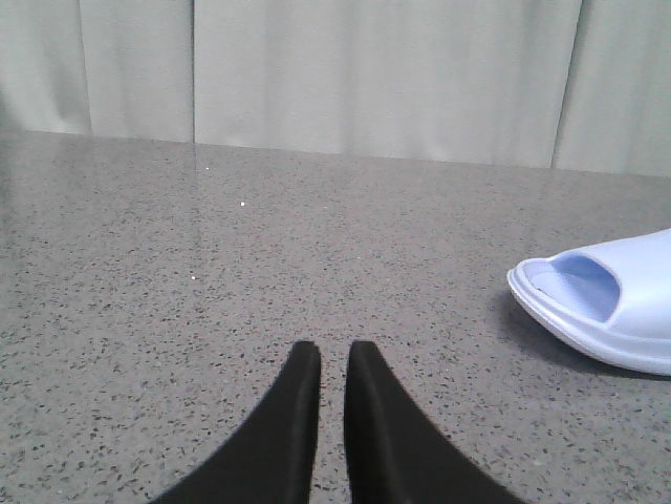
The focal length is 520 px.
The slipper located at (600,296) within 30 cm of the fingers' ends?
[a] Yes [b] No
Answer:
a
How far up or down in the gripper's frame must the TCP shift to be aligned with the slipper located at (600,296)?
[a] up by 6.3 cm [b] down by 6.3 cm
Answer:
b
